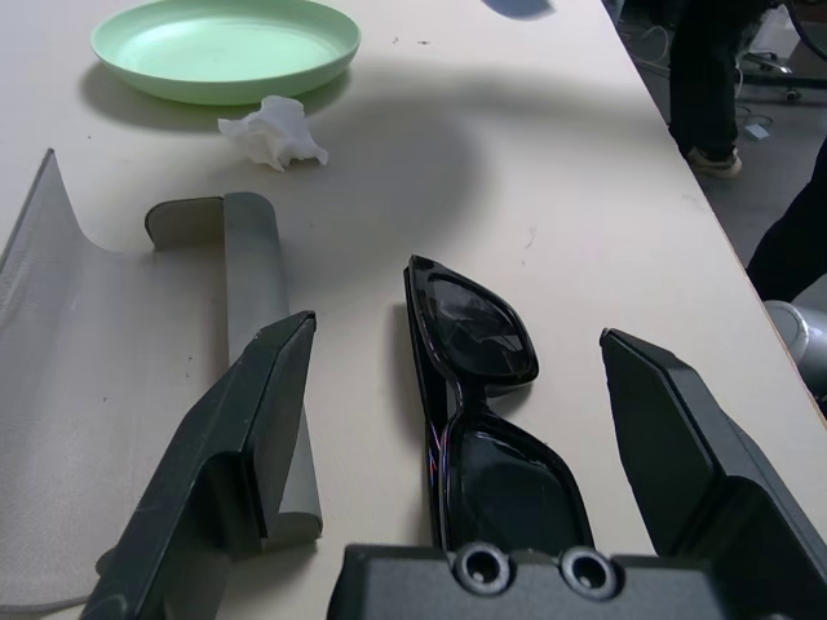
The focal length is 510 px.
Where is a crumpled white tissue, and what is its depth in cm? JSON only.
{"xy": [274, 133], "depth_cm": 28.2}
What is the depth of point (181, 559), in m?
0.069
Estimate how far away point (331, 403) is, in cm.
19.0
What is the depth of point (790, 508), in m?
0.072
